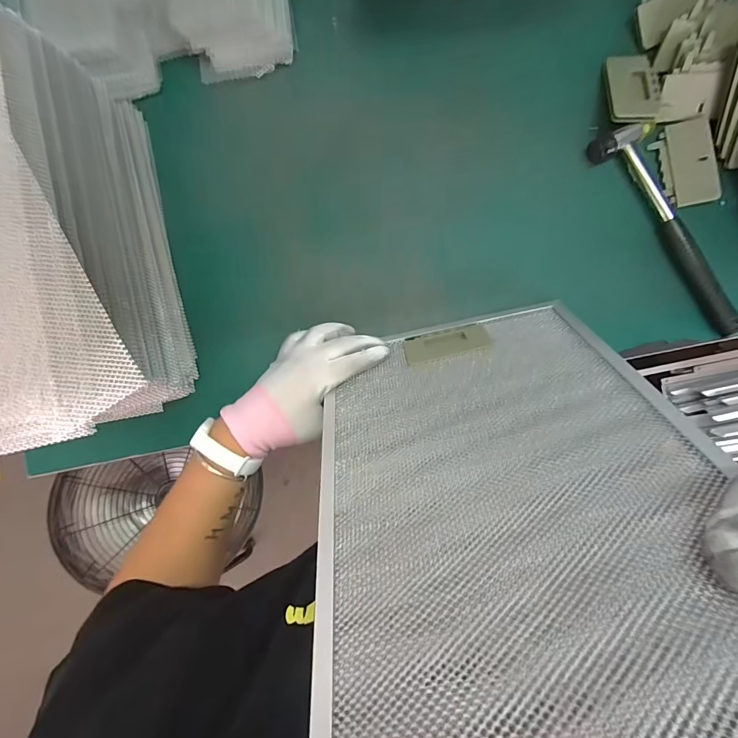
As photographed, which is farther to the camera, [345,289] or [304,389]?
[345,289]

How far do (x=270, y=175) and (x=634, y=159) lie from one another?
383 millimetres

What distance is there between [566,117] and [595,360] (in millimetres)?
277

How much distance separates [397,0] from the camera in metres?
0.429

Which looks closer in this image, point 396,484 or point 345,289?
point 396,484

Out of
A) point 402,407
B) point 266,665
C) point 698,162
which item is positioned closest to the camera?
point 266,665

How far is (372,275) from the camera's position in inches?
18.08

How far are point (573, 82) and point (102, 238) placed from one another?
50.7 cm

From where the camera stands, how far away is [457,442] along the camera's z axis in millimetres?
298

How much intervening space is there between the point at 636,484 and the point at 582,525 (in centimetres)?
4.4

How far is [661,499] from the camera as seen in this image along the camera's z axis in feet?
0.731

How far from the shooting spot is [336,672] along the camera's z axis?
20.3 cm

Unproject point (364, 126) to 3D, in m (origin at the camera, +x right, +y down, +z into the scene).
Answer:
(-0.005, -0.265, 0.426)

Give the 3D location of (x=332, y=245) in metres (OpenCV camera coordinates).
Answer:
(-0.042, -0.143, 0.454)

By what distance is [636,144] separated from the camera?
15.76 inches

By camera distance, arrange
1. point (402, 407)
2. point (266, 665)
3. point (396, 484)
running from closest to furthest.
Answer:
point (266, 665) < point (396, 484) < point (402, 407)

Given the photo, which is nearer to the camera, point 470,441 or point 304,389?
point 470,441

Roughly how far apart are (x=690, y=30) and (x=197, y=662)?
2.205ft

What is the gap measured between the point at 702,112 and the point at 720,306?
0.653 feet

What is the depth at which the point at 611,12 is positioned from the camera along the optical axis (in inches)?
16.06

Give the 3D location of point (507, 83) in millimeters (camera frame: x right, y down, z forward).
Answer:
(148, -305, 418)

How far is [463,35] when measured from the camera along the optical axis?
16.56 inches

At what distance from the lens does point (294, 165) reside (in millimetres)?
434
